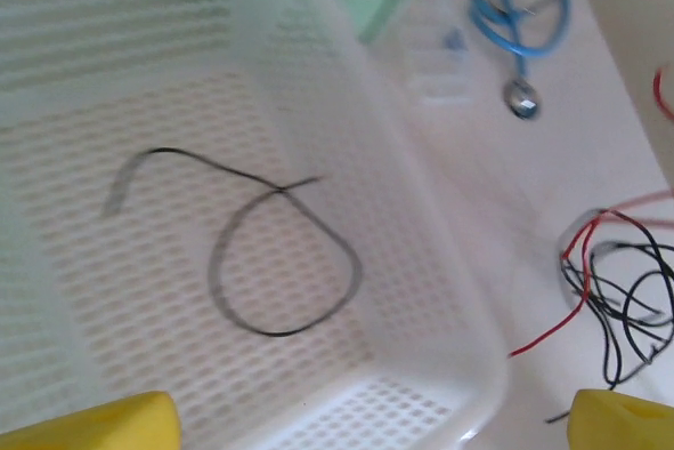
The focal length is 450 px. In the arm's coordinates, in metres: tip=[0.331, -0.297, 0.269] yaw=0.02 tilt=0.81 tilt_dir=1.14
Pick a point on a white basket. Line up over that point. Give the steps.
White basket: at (317, 424)
Where the gripper would land: (228, 383)
Error right in the picture ≈ 0.060 m
Error up in the picture ≈ -0.028 m
Picture right, in the arm's axes = (cos(yaw), sin(yaw)) = (cos(0.02), sin(0.02)) = (1.000, 0.020)
Picture up, in the arm's axes = (-sin(yaw), cos(yaw)) = (-0.020, 1.000)
Move = error right · picture right + error up · picture up = 0.060 · (1.000, 0.020) + (-0.028) · (-0.020, 1.000) = (0.061, -0.027) m
Goal = tip + move = (0.331, -0.297) + (0.061, -0.027) = (0.392, -0.324) m
Distance to move = √(0.061² + (-0.027)²) = 0.067 m
Lined up to begin with (within 0.02 m)? 0.067 ≥ 0.02, so no
